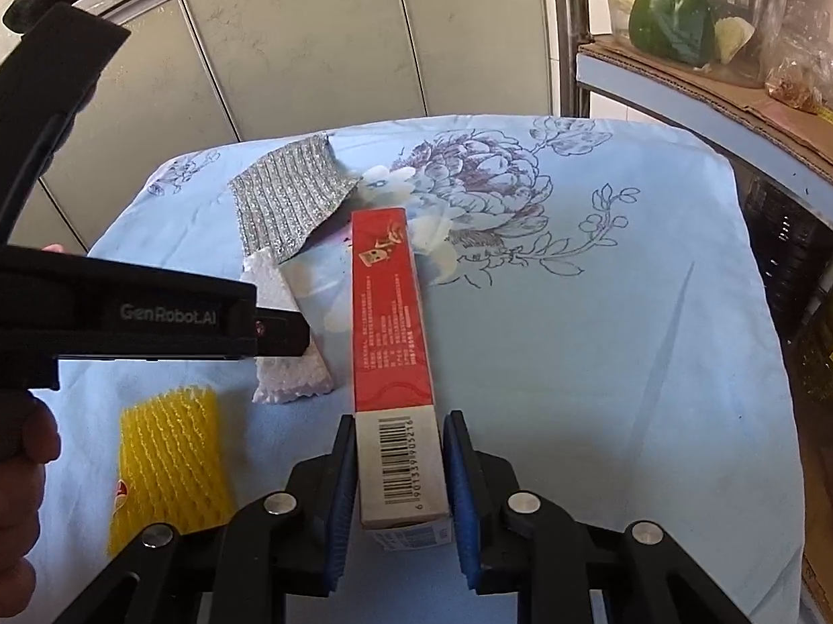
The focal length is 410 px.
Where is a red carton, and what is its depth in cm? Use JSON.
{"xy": [400, 462], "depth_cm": 11.0}
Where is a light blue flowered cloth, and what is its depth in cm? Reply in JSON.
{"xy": [605, 347], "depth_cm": 15.9}
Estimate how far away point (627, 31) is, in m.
0.308
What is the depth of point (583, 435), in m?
0.138
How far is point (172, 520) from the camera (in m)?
0.128
